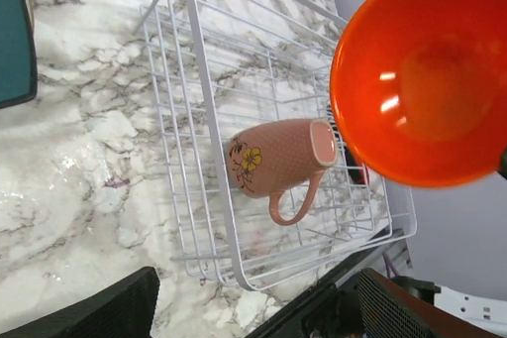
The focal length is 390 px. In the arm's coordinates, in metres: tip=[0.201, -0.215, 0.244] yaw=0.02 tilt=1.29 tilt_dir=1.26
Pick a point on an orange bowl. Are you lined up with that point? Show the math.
Orange bowl: at (448, 72)
Spot straight below the gripper: (41, 303)
Offset right in the image ≈ 0.098 m
Offset up in the image ≈ 0.120 m
Image right, in the arm's axes = (cos(yaw), sin(yaw)) = (cos(0.02), sin(0.02)) = (1.000, 0.020)
Image up, in the arm's axes = (-sin(yaw), cos(yaw)) = (-0.020, 1.000)
Move = offset right · image right + offset up · image up = 0.098 · (1.000, 0.020) + 0.120 · (-0.020, 1.000) = (0.096, 0.122) m
Goal = tip + move = (0.201, -0.215) + (0.096, 0.122) = (0.297, -0.093) m
Length of the move = √(0.096² + 0.122²) = 0.155 m
Lined up (within 0.02 m)? 0.155 ≥ 0.02, so no
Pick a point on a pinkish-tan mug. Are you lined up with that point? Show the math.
Pinkish-tan mug: at (272, 157)
Spot straight below the gripper: (41, 303)
Offset right in the image ≈ 0.167 m
Offset up in the image ≈ 0.154 m
Image right, in the arm's axes = (cos(yaw), sin(yaw)) = (cos(0.02), sin(0.02)) = (1.000, 0.020)
Image up, in the arm's axes = (-sin(yaw), cos(yaw)) = (-0.020, 1.000)
Move = offset right · image right + offset up · image up = 0.167 · (1.000, 0.020) + 0.154 · (-0.020, 1.000) = (0.164, 0.157) m
Goal = tip + move = (0.201, -0.215) + (0.164, 0.157) = (0.365, -0.058) m
Length of the move = √(0.164² + 0.157²) = 0.227 m
Lined up (within 0.02 m)? 0.227 ≥ 0.02, so no
